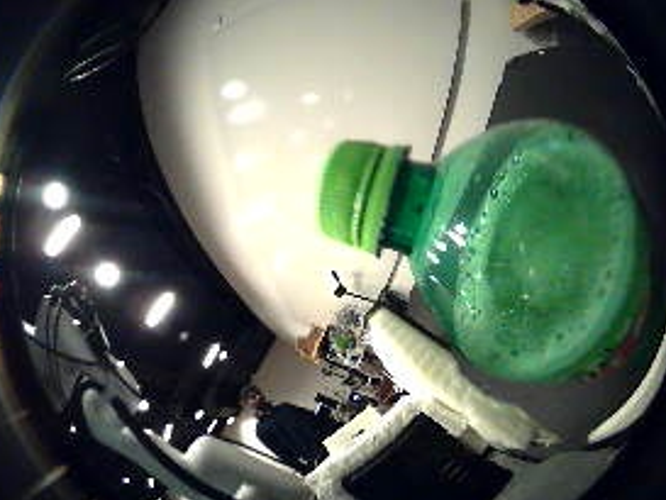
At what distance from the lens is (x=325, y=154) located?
2.813 feet

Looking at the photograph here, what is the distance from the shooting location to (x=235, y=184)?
1364mm

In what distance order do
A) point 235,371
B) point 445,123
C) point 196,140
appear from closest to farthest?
1. point 445,123
2. point 196,140
3. point 235,371

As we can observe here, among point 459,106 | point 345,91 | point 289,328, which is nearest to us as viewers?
point 459,106

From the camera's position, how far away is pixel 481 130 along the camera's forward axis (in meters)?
0.45

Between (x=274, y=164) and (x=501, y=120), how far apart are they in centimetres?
111.6

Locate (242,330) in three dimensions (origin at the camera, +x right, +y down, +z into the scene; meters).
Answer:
(-2.733, 2.395, 5.027)

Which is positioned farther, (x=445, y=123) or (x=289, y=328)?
(x=289, y=328)

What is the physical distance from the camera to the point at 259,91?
2.398 feet

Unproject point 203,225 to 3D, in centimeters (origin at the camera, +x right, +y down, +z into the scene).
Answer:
(-184.1, -33.6, 233.1)

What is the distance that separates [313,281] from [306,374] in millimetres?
5588

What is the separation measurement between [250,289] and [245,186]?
2.45m

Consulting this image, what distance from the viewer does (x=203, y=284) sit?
3.61m

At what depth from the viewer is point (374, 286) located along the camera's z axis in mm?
1466

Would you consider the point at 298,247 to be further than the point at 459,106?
Yes

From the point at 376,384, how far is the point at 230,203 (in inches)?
118.76

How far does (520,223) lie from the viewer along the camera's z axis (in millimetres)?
20

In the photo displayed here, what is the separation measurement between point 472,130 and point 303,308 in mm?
2682

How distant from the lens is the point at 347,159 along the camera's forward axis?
39mm

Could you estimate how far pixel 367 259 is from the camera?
1.28 metres

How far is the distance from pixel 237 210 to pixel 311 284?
102.7 cm

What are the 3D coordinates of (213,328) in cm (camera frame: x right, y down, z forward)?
(-303.1, 194.4, 401.1)

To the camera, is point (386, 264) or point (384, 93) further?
point (386, 264)
